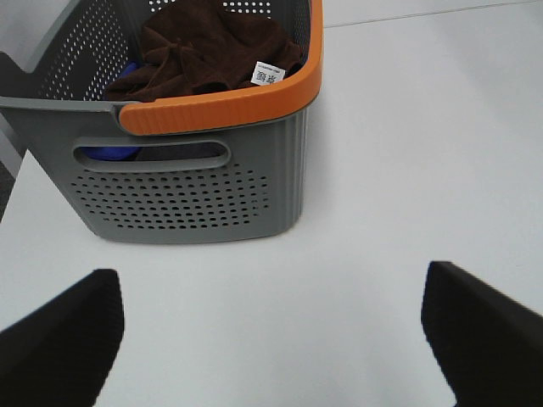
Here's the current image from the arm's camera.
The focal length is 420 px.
Operator: Point to the crumpled dark-brown cloth towel, then give the depth in millimeters.
Robot: (204, 47), 578 mm
Operator: At which pixel can you see the white label, and how far away, in millimeters?
Robot: (269, 74), 482 mm
Operator: Depth reading at the orange-rimmed grey basket seen at (182, 199)?
Robot: 375 mm
